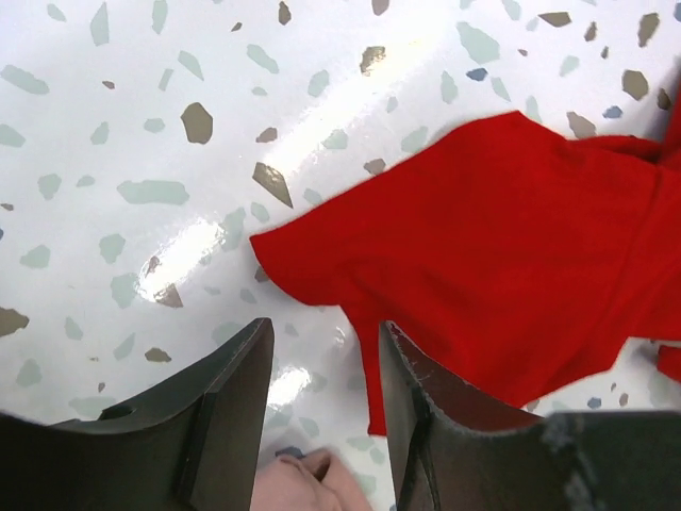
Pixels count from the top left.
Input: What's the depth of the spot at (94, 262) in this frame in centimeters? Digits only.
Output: 19.7
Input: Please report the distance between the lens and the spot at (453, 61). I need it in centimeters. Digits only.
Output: 21.4
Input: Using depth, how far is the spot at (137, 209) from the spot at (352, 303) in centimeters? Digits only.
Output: 11.4
